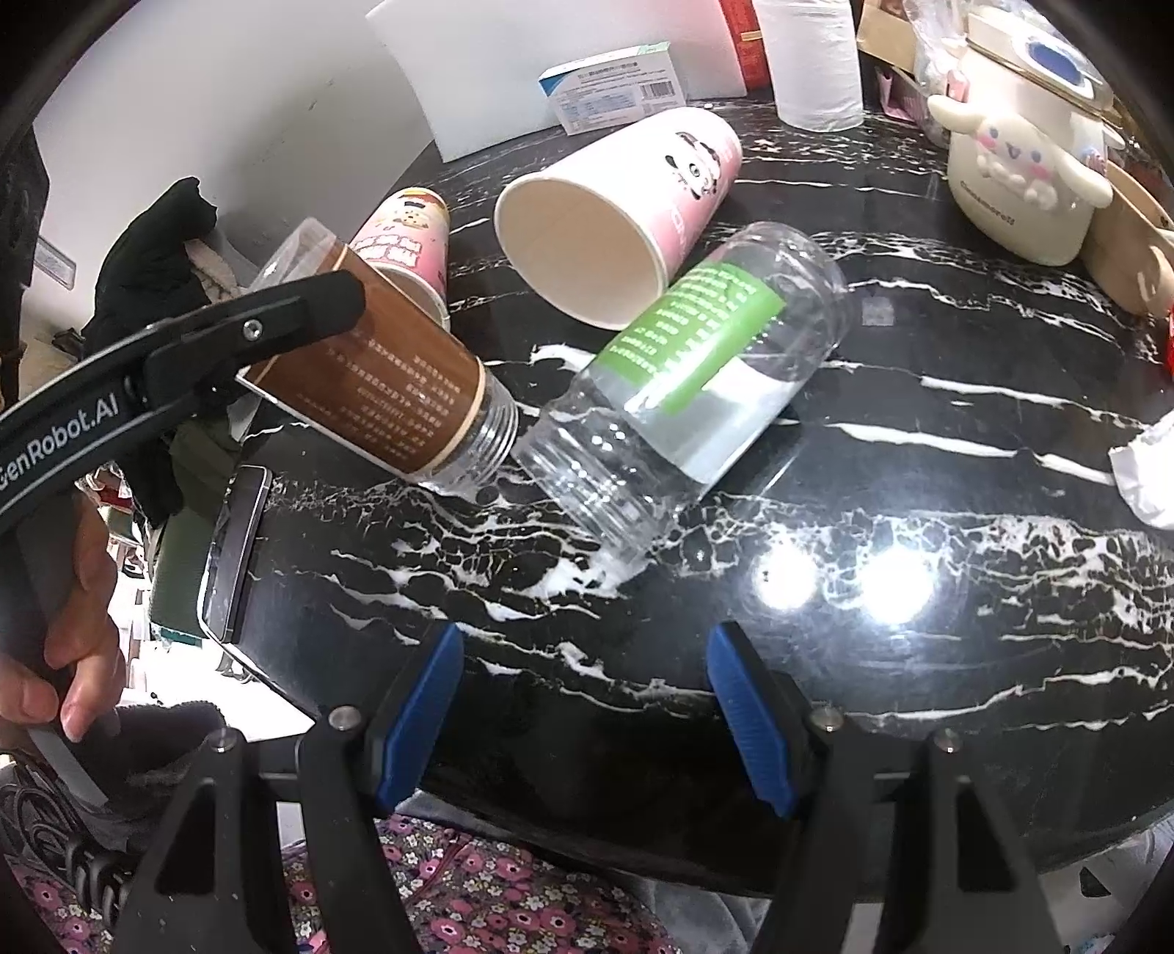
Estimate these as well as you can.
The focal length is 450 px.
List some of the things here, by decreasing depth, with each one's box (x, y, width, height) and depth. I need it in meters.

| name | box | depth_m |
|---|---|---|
| black smartphone | [200, 465, 72, 179] | 0.293 |
| pink paper cup | [349, 188, 101, 142] | 0.217 |
| pink paper cup | [495, 107, 248, 223] | 0.159 |
| clear jar with green label | [512, 222, 344, 338] | 0.123 |

